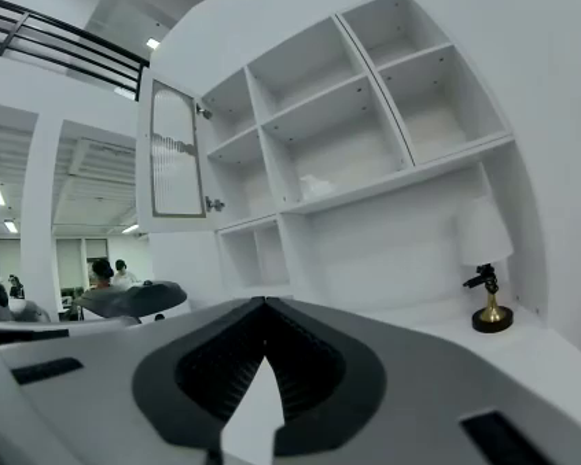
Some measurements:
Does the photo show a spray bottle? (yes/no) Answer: no
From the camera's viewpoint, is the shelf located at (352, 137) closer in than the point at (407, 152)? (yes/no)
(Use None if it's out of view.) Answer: no
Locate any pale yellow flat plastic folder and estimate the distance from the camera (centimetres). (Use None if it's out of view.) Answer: None
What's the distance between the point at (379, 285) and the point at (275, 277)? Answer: 45.0 centimeters
